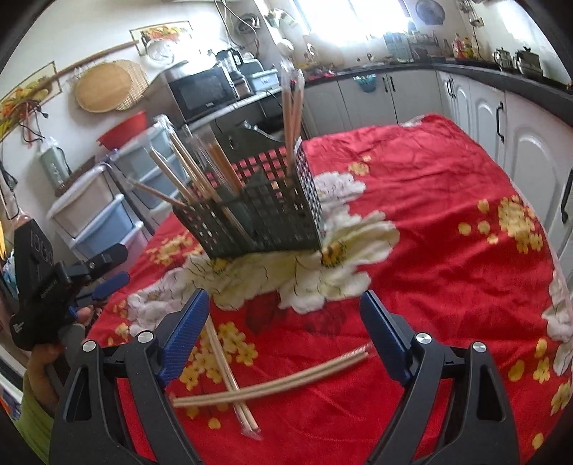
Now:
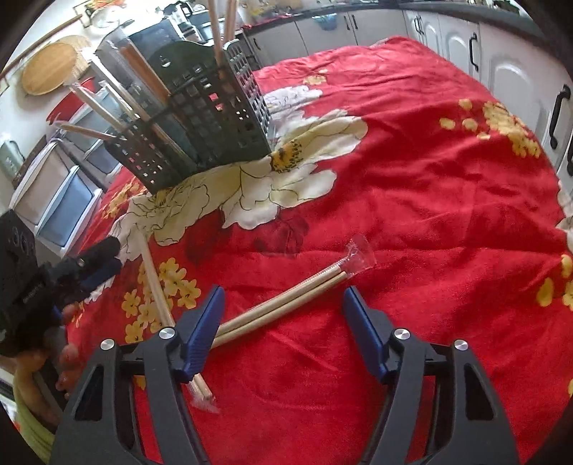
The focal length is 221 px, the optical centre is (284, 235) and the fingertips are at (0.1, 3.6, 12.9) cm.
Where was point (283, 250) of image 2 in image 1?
[325, 332]
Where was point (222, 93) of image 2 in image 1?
[288, 197]
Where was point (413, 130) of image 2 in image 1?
[434, 238]
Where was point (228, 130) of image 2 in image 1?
[288, 225]
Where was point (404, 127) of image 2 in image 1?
[427, 236]
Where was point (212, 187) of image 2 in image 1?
[271, 271]
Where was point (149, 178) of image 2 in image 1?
[209, 245]
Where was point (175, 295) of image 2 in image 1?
[234, 352]
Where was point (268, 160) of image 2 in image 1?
[319, 257]
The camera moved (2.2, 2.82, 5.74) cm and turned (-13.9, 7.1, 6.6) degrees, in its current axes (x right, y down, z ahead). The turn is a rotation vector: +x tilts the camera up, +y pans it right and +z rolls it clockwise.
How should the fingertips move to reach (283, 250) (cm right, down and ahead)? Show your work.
Match in image 1: (325, 332)
Lens distortion: too large to triangulate
Estimated depth: about 14.6 cm
Right of the camera = (x - centre x) * depth / focal length = (283 - 284) * 14.6 / 221 = -0.1 cm
Down from the camera = (y - centre y) * depth / focal length = (250 - 235) * 14.6 / 221 = 1.0 cm
From the fingertips = (right, down, depth) - fingertips = (-0.1, 1.0, 14.6) - (0.1, 3.6, 12.9) = (-0.2, -2.6, 1.7) cm
If I closed now, would that point be between the fingertips? no
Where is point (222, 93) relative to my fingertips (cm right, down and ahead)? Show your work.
Match in image 1: (288, 197)
Lens distortion: too large to triangulate
Estimated depth: about 15.3 cm
Right of the camera: about -5.2 cm
Down from the camera: about -12.1 cm
From the fingertips = (right, down, depth) - fingertips = (-5.2, -12.1, 15.3) - (0.1, 3.6, 12.9) = (-5.3, -15.7, 2.4) cm
If I closed now, would that point be between the fingertips? no
